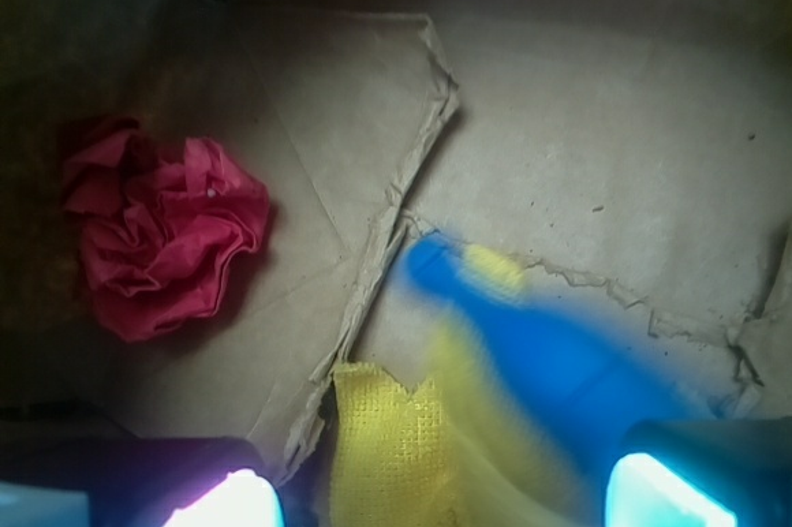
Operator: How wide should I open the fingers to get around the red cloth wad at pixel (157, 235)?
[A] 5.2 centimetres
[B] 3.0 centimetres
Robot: [A] 5.2 centimetres
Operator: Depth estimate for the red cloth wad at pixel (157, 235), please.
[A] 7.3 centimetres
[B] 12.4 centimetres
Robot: [B] 12.4 centimetres
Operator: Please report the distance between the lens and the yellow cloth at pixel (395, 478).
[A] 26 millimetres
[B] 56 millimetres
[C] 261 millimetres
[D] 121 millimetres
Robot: [D] 121 millimetres
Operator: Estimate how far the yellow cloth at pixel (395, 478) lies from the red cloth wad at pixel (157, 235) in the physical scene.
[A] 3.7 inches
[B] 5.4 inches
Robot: [A] 3.7 inches
